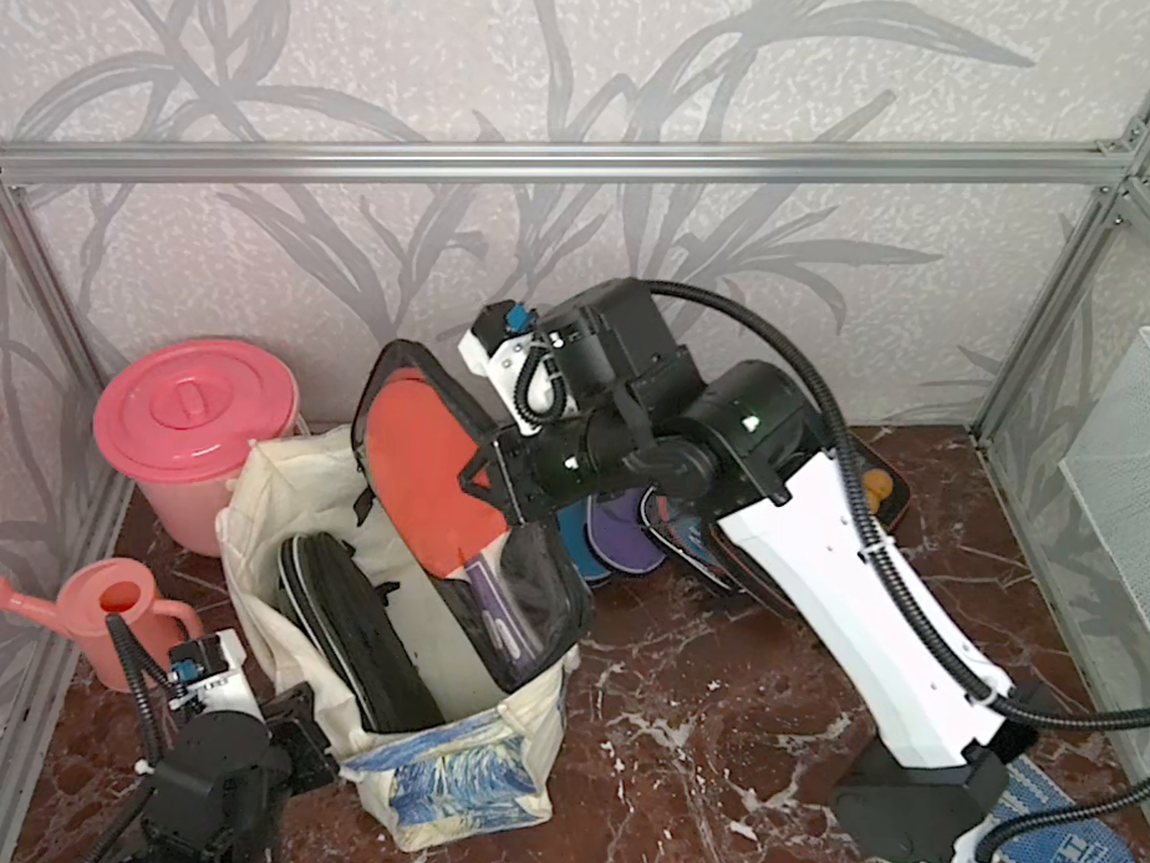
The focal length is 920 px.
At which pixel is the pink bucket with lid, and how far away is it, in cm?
(162, 414), 98.9 cm
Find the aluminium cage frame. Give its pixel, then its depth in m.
(101, 451), 0.966 m
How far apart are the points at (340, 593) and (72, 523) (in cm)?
50.5
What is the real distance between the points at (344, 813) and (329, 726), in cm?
17.2
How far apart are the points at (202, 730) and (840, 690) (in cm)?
68.2
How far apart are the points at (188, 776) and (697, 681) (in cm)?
58.9
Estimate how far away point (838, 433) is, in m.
0.50
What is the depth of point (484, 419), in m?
0.68
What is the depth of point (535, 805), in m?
0.90
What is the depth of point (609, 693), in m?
0.99
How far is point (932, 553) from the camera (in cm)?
110.5
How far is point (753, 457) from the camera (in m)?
0.48
